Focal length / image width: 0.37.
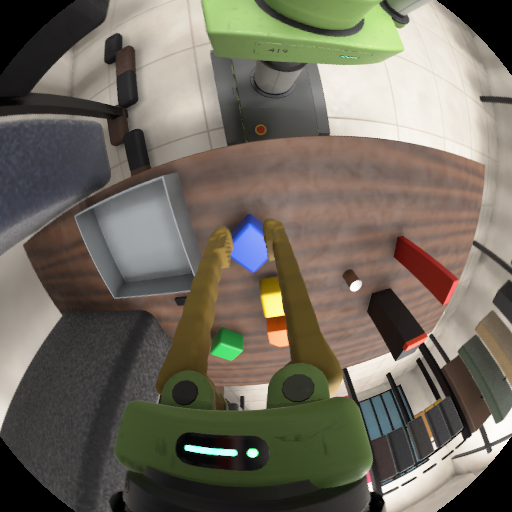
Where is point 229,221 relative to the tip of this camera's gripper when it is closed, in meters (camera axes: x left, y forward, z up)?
(0.034, 0.120, 0.036)

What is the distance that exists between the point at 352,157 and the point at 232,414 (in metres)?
0.326

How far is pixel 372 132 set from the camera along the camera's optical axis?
0.825 m

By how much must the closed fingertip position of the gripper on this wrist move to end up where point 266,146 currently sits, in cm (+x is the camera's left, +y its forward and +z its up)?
(-2.3, 6.6, 13.8)

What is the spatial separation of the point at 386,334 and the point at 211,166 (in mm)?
464

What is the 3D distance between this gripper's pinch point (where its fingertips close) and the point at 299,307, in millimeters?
108

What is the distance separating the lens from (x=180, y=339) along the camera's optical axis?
6.9cm

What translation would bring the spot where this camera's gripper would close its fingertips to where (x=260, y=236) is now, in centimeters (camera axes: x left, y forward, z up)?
(-1.4, 8.0, 0.8)

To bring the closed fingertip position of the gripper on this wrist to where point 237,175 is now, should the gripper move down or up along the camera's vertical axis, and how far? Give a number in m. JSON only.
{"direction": "up", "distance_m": 0.099}

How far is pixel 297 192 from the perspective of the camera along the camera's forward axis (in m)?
0.272

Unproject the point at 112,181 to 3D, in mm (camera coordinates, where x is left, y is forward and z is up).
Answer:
(934, 912, 485)

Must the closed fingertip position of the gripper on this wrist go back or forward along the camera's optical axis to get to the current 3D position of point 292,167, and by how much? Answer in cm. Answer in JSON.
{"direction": "forward", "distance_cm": 8.1}

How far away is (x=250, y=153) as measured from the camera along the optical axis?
0.243 metres

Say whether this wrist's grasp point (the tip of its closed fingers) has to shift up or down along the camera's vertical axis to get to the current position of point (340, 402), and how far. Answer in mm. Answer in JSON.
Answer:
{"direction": "down", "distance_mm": 48}

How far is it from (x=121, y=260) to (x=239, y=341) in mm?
310

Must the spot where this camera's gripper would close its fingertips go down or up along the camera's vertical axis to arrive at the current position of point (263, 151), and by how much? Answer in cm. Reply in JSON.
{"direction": "up", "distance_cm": 13.1}

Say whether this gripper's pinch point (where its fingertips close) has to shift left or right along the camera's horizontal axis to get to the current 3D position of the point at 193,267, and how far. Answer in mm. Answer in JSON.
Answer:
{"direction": "left", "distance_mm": 86}

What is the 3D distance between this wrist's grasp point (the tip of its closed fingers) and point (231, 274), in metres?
0.179

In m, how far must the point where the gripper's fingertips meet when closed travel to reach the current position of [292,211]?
0.142

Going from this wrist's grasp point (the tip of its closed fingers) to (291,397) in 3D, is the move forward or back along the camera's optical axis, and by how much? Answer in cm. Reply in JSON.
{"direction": "back", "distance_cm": 13.1}
